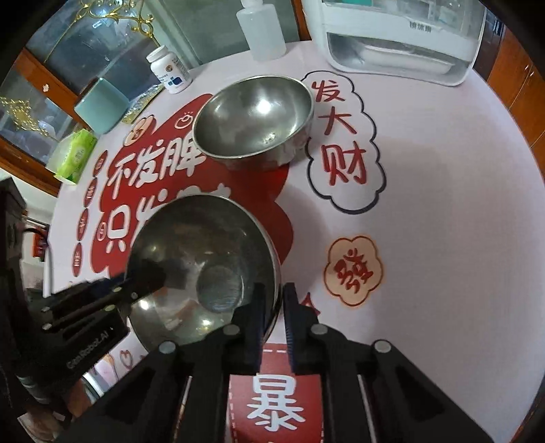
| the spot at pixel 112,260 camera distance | 9 inches |
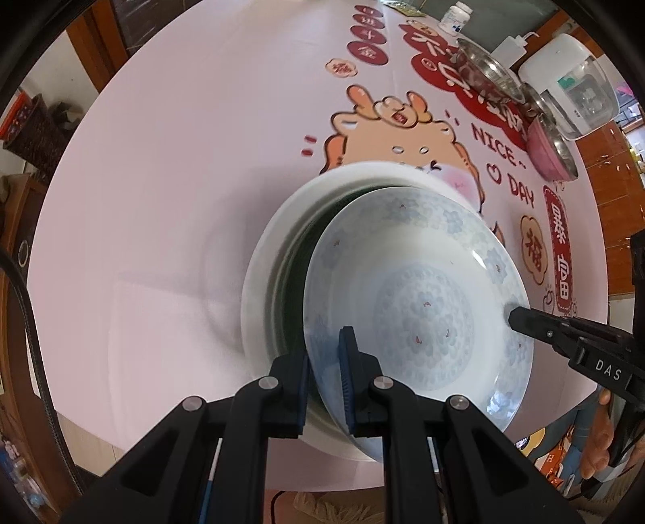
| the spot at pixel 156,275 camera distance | 6 inches |
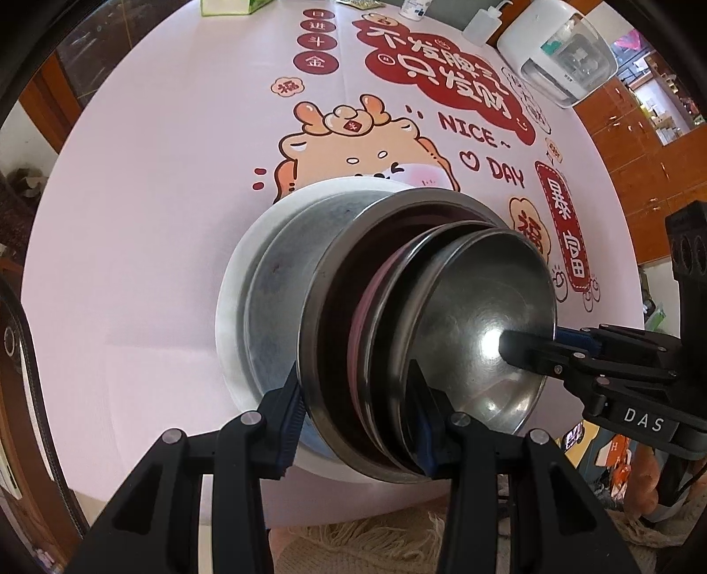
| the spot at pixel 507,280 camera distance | 5 inches |
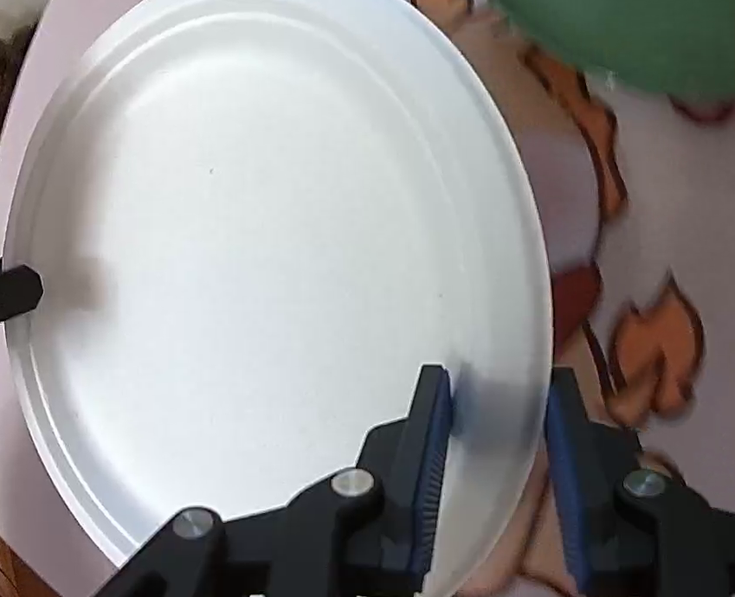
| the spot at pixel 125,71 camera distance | 7 inches |
